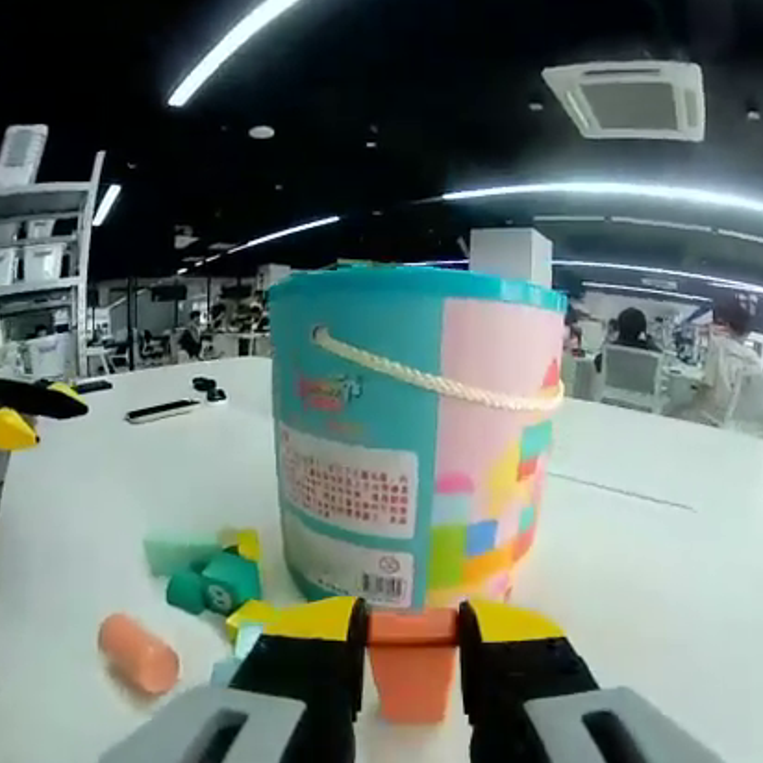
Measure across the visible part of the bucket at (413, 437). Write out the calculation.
True span ≈ 16.4 cm
Edge pixels: (275, 438), (550, 438)
Span in pixels = 550 - 275 = 275 px
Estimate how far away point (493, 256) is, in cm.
549.6
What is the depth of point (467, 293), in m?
0.167
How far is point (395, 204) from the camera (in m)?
4.416
